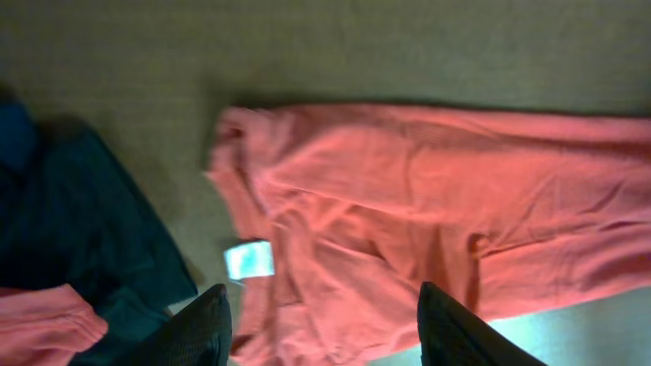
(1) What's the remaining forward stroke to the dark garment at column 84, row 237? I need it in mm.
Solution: 137 mm
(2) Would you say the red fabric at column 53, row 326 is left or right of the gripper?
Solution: left
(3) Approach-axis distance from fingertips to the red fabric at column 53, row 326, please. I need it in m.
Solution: 0.070 m
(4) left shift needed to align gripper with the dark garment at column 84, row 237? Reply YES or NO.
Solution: YES
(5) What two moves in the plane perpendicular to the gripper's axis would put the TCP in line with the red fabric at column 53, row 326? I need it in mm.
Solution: left: 167 mm and down: 95 mm
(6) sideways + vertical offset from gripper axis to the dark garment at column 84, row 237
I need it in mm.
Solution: left: 187 mm and down: 77 mm
